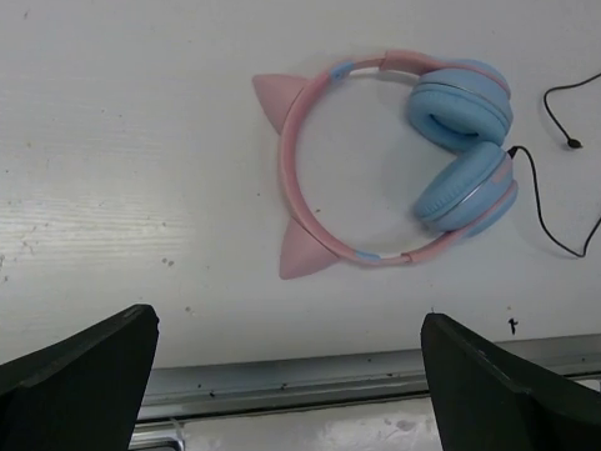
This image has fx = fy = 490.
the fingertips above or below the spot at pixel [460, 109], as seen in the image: Below
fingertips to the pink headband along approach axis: 19.4 cm
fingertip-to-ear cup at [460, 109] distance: 30.2 cm
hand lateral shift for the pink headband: Right 0.8 cm
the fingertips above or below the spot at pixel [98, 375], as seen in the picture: Above
